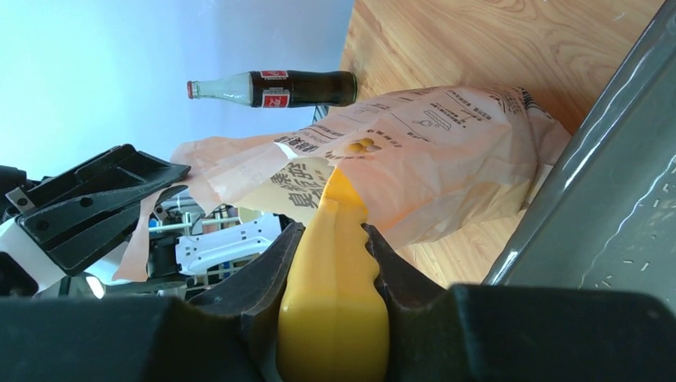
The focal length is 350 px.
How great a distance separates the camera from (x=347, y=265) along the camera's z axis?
0.089 m

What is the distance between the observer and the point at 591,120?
184mm

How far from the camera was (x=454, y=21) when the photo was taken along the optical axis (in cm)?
39.1

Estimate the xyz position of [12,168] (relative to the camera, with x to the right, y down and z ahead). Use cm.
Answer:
(-29.8, -2.0, 31.3)

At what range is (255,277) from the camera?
86mm

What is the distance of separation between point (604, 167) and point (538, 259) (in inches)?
3.17

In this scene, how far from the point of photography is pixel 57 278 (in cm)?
27.5

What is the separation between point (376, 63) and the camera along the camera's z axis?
1.838ft

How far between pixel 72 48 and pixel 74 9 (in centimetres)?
6.7

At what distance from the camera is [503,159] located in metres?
0.246

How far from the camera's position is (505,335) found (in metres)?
0.032

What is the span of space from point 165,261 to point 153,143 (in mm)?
294

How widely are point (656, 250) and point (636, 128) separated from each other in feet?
0.290

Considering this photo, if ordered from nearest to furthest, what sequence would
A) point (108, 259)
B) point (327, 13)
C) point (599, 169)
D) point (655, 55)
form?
point (655, 55)
point (599, 169)
point (108, 259)
point (327, 13)

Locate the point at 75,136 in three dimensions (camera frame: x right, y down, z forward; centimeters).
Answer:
(-52.4, -10.8, 68.5)

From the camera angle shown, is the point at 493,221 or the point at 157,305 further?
the point at 493,221

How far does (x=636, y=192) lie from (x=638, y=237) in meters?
0.031

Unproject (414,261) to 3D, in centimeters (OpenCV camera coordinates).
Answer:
(11.1, 10.3, 51.6)

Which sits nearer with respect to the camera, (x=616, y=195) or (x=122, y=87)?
(x=616, y=195)

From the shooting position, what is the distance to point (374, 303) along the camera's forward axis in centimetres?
7.3

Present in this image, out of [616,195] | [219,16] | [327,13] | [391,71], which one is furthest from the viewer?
[327,13]

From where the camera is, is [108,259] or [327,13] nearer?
[108,259]

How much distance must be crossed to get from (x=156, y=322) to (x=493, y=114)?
0.261 metres
